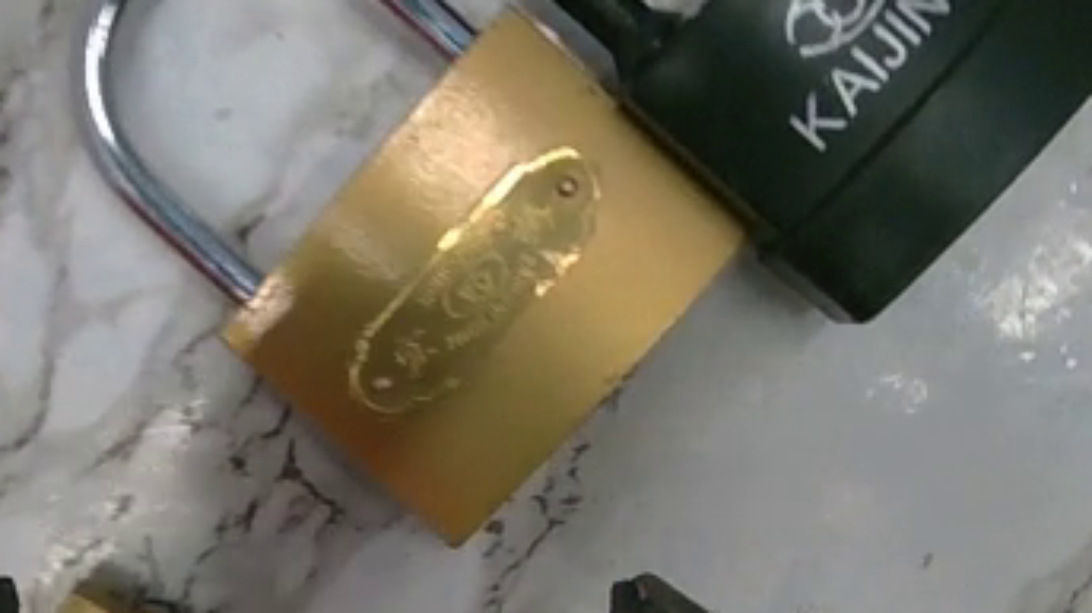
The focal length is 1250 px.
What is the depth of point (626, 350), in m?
0.185
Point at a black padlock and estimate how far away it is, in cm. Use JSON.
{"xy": [903, 42], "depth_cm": 16.6}
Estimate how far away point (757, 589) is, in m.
0.206
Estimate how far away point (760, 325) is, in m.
0.200
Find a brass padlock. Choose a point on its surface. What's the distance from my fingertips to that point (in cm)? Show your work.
Where the fingertips would meet: at (310, 598), depth ≈ 14.9 cm
Brass padlock: at (515, 249), depth ≈ 18.4 cm
Forward = object depth − fingertip depth = 18.4 − 14.9 = 3.5 cm
Right of the fingertips ≈ 2.9 cm
Down from the fingertips ≈ -4.7 cm
Distance = √(forward² + right² + down²) = √(3.5² + 2.9² + (-4.7)²) = 6.5 cm
